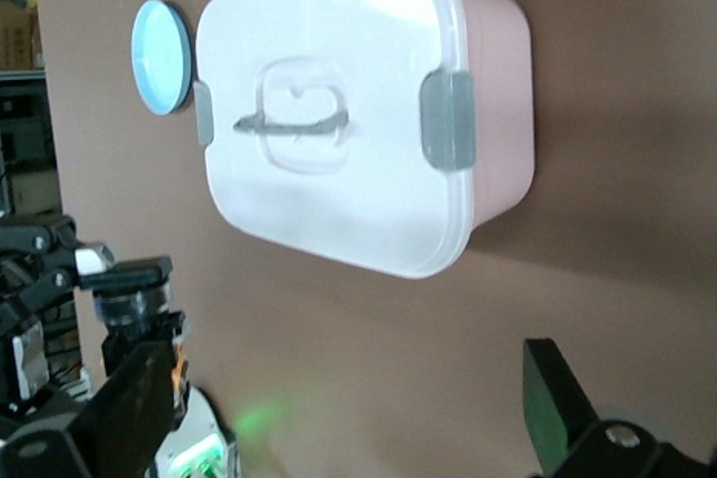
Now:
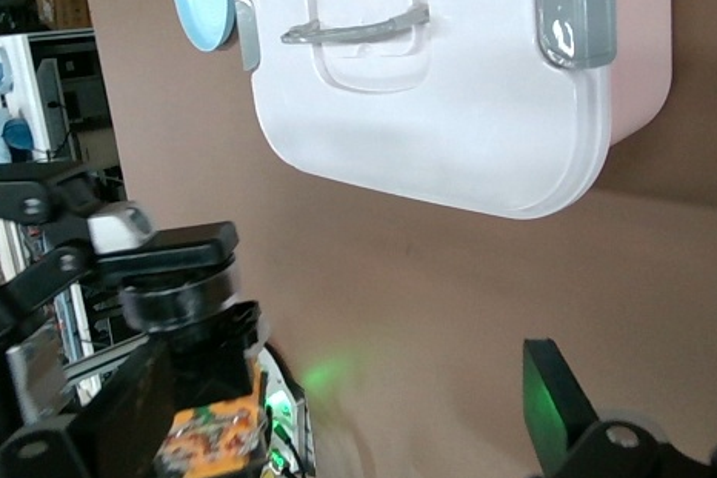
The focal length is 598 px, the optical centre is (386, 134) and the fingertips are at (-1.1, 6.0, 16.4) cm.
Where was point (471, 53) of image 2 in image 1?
[378, 151]
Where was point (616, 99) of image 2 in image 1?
[481, 189]
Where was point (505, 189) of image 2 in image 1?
[401, 254]
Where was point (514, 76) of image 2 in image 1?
[407, 171]
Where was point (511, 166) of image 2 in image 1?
[404, 237]
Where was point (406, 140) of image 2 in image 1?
[330, 212]
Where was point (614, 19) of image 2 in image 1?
[475, 137]
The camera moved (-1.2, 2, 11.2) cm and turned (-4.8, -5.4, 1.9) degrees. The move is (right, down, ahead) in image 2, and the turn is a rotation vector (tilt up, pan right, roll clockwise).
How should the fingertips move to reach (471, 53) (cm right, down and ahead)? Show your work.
Match in image 1: (378, 151)
Lens distortion: small
Without the rotation = (378, 151) rotated by (4.8, 5.4, -1.9) degrees = (434, 100)
Parallax in y = 100 − 53 = 47 px
Pixels from centre = 100 − 134 = -34 px
Depth = (focal length × move down − pixels from centre × move ahead) ÷ parallax = (598 × 2 − (-34) × 11.2) ÷ 47 = (1196 − (-380.8)) ÷ 47 = 1576.8 ÷ 47 = 33.5 cm
Right of the camera = (x − centre x) × depth ÷ focal length = (471 − 386) × 33.5 ÷ 598 = 4.8 cm
Down from the camera = (y − centre y) × depth ÷ focal length = (53 − 134) × 33.5 ÷ 598 = -4.5 cm
From the fingertips = (right, down, depth) − fingertips = (4.8, -4.5, 33.5) − (-1.1, 6.0, 16.4) = (5.9, -10.5, 17.1) cm
Is that point where the fingertips would close? no
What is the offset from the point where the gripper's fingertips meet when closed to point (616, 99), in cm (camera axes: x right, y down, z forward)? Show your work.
Match in image 1: (481, 189)
Lens distortion: small
Without the rotation = (481, 189) rotated by (4.8, 5.4, -1.9) degrees = (540, 135)
Parallax in x = 540 − 616 = -76 px
Pixels from centre = 540 − 386 = 154 px
Depth = (focal length × move right − pixels from centre × move ahead) ÷ parallax = (598 × (-1.2) − 154 × 11.2) ÷ (-76) = (-717.6 − 1724.8) ÷ (-76) = -2442.4 ÷ (-76) = 32.1 cm
Right of the camera = (x − centre x) × depth ÷ focal length = (616 − 386) × 32.1 ÷ 598 = 12.3 cm
Down from the camera = (y − centre y) × depth ÷ focal length = (99 − 134) × 32.1 ÷ 598 = -1.9 cm
From the fingertips = (right, down, depth) − fingertips = (12.3, -1.9, 32.1) − (-1.1, 6.0, 16.4) = (13.4, -7.9, 15.7) cm
Is that point where the fingertips would close? no
